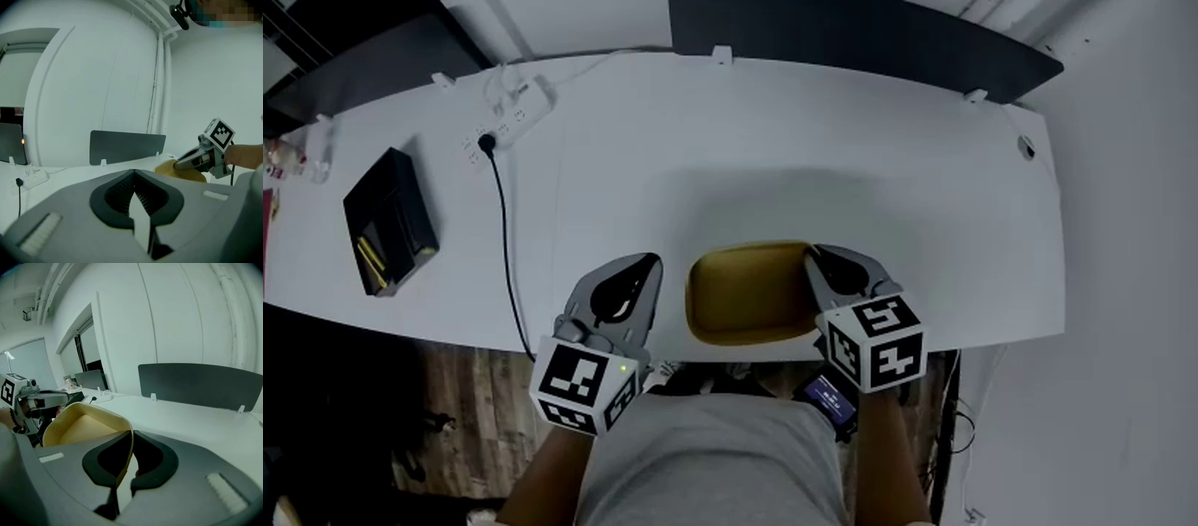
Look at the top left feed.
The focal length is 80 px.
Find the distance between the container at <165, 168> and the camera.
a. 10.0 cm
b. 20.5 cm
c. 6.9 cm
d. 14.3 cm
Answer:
b
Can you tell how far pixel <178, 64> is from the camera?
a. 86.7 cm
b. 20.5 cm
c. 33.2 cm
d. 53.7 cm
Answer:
a
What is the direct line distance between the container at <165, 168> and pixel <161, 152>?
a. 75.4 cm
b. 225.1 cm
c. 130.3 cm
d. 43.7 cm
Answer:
a
